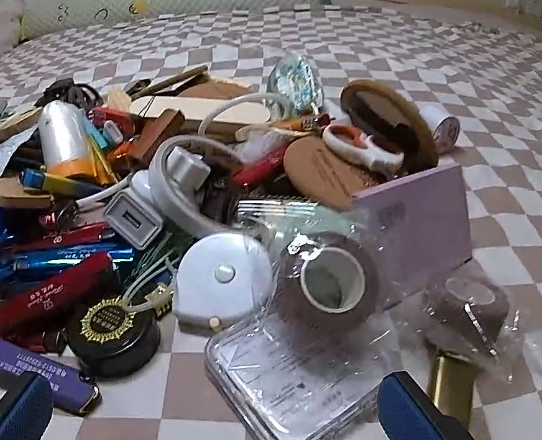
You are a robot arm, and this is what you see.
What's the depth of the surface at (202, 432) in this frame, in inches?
5.8 in
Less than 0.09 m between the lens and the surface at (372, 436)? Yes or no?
no
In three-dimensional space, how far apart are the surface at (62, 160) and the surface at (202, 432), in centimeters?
23.9 cm
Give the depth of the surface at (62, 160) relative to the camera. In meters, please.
0.277 m
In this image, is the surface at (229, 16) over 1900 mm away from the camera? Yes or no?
no
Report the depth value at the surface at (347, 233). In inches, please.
7.9 in
